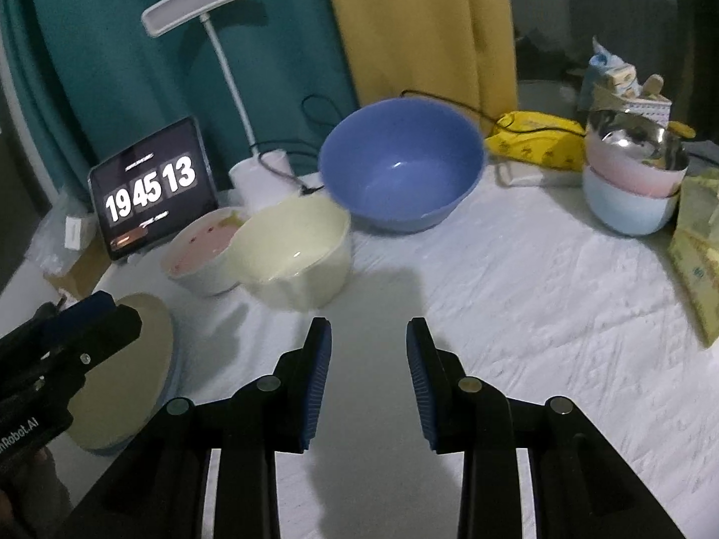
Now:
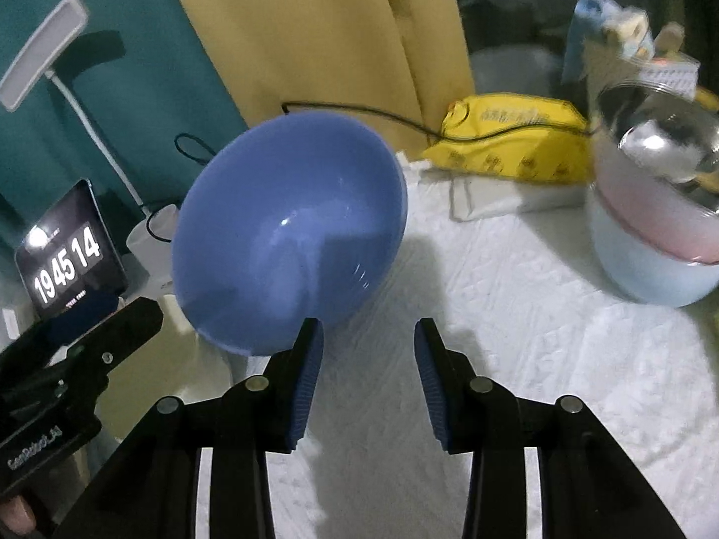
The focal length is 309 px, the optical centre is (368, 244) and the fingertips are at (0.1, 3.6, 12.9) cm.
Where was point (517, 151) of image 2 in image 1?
[543, 145]
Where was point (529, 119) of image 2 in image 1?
[551, 126]
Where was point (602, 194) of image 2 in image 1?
[590, 165]
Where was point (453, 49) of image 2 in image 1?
[509, 77]
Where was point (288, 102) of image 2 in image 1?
[408, 89]
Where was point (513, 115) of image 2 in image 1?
[542, 124]
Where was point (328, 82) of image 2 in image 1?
[425, 81]
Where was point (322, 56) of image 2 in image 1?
[425, 62]
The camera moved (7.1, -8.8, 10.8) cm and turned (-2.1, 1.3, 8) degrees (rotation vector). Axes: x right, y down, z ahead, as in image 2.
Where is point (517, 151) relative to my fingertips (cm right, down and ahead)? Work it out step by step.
Same point in image 1: (543, 145)
Lens distortion: too large to triangulate
Estimated depth ≈ 20.6 cm
Right of the camera ≈ 11.2 cm
Down from the camera ≈ -7.1 cm
Offset = (right, down, depth) − fingertips = (11.2, -7.1, 20.6) − (0.1, 3.6, 12.9) = (11.1, -10.7, 7.7) cm
Between the fingers? no
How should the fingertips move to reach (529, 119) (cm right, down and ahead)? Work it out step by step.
Same point in image 1: (551, 126)
Lens distortion: too large to triangulate
Estimated depth ≈ 20.5 cm
Right of the camera ≈ 12.7 cm
Down from the camera ≈ -9.9 cm
Offset = (right, down, depth) − fingertips = (12.7, -9.9, 20.5) − (0.1, 3.6, 12.9) = (12.6, -13.5, 7.6) cm
Between the fingers? no
